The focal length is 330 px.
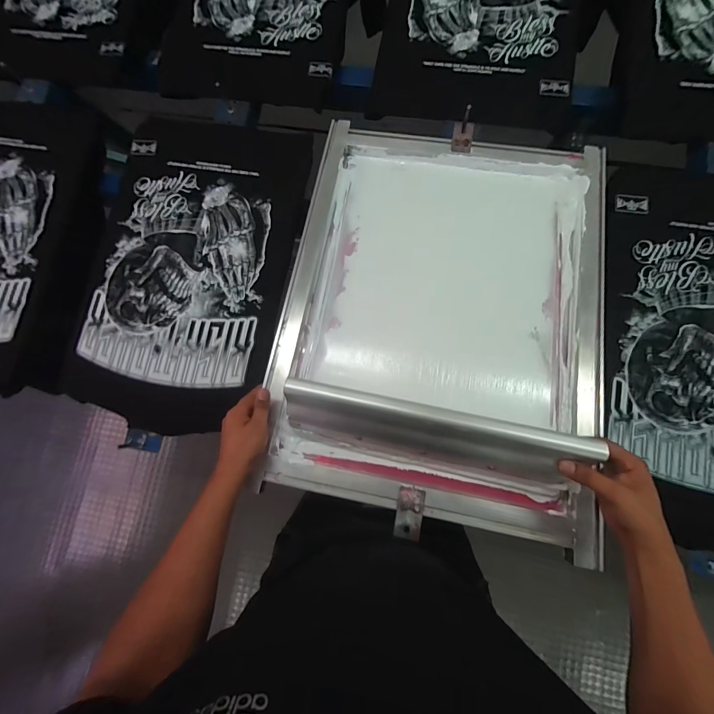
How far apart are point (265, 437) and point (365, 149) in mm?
578

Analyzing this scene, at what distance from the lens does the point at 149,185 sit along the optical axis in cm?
69.3

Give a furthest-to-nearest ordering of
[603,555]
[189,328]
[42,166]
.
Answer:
[42,166]
[189,328]
[603,555]

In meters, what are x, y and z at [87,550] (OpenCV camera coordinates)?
(-1.244, 0.891, 1.506)

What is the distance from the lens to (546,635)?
474 millimetres

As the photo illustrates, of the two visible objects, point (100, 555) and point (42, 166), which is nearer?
point (42, 166)

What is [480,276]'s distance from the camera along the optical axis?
0.626 meters

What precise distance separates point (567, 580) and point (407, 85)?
37.97 inches

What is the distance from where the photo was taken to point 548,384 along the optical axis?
0.535 m

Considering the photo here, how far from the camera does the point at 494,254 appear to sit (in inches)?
24.88

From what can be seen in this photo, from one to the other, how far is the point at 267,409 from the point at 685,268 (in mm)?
773

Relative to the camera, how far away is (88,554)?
4.928 feet

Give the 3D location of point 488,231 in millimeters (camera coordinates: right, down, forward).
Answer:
(260, -247, 643)

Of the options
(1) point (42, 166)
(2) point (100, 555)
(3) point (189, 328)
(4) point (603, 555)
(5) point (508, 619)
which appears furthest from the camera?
(2) point (100, 555)

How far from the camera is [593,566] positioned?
44.6cm

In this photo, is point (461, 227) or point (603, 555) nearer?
point (603, 555)

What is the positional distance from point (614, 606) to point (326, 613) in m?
0.382

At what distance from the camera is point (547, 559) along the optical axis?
1.649 ft

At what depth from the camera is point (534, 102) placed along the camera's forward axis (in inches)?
27.18

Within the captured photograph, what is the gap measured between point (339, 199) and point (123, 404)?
1.950 feet

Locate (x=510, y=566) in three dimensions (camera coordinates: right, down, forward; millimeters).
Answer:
(252, 344, 536)

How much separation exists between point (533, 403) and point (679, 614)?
10.87 inches
